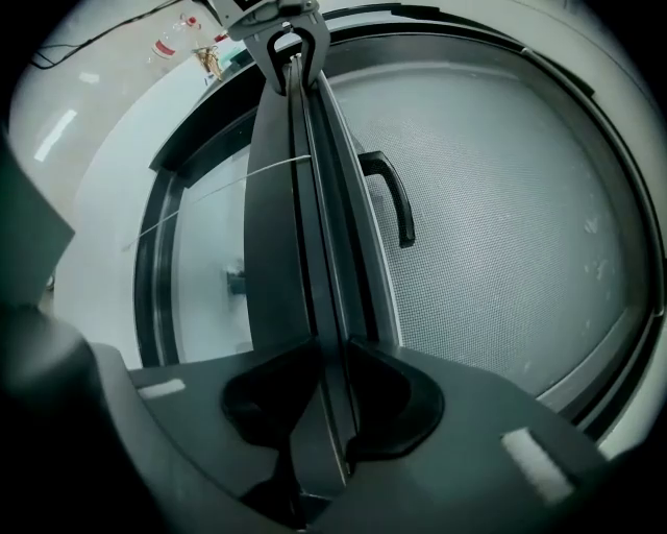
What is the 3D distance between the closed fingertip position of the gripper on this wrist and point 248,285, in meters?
0.07

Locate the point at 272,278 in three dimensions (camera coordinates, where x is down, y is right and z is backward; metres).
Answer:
(0.014, -0.042, -0.110)

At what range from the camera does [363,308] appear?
0.321ft

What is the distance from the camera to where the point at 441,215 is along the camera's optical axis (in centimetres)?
15.6

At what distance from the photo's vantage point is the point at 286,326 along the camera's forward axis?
104 millimetres

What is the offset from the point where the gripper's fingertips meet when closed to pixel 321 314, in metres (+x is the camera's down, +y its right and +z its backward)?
(-0.017, 0.001, 0.005)

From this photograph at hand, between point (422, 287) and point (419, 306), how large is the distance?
0.066ft

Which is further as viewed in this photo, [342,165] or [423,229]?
[423,229]

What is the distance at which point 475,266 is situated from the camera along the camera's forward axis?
0.14m

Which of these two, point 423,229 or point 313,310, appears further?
point 423,229

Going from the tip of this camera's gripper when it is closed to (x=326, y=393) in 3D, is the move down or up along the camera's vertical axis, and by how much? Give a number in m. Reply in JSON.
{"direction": "down", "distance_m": 0.044}

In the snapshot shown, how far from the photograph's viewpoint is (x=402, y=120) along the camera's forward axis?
20.0 centimetres

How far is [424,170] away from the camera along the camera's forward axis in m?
0.17

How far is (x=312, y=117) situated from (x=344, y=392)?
24.4 centimetres

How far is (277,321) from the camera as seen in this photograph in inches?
4.15

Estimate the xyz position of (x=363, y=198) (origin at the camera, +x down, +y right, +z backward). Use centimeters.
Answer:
(-4.3, 2.3, -10.5)

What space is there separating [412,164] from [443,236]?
102 mm

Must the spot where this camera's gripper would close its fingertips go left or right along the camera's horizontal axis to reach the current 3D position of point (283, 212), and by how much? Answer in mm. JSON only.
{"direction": "left", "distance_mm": 28}

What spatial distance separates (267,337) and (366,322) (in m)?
0.07

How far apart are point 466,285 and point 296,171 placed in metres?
0.21

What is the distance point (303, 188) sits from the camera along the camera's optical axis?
0.377ft

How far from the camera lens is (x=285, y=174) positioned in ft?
0.39

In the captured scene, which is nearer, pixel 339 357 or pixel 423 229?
pixel 339 357

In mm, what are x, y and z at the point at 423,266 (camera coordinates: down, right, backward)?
(7, 100, -154)

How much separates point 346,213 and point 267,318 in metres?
0.10
